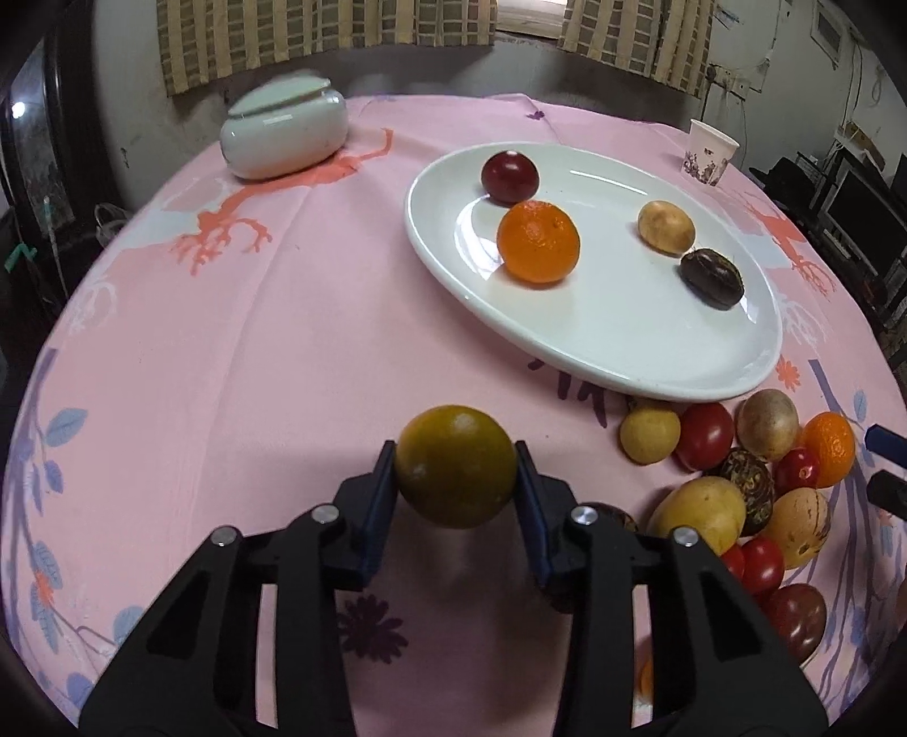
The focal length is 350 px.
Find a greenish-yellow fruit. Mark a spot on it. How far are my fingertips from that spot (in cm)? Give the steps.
Where the fingertips would meet: pixel (452, 451), depth ≈ 13.1 cm
Greenish-yellow fruit: pixel (454, 465), depth ≈ 9.3 cm
Forward = object depth - fingertip depth = 9.3 - 13.1 = -3.8 cm
Right of the fingertips ≈ 0.1 cm
Down from the fingertips ≈ -0.6 cm
Total distance = √(forward² + right² + down²) = √((-3.8)² + 0.1² + (-0.6)²) = 3.8 cm
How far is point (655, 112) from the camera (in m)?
0.75
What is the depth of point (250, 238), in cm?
20.5
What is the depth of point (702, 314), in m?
0.18
